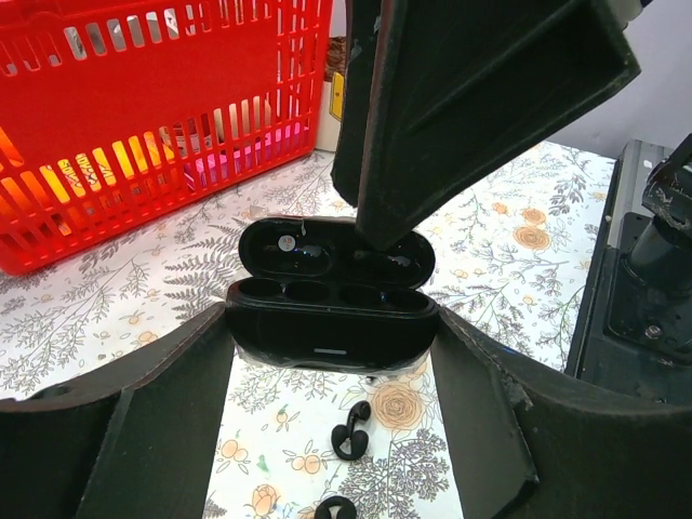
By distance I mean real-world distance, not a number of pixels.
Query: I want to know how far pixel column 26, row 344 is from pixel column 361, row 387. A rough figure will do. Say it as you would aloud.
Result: twelve inches
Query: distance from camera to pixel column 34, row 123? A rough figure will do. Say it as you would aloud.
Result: thirteen inches
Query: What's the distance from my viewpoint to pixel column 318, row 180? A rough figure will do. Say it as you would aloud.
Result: twenty-one inches
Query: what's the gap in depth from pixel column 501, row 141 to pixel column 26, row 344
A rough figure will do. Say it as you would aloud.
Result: ten inches
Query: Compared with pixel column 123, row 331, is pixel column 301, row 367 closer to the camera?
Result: yes
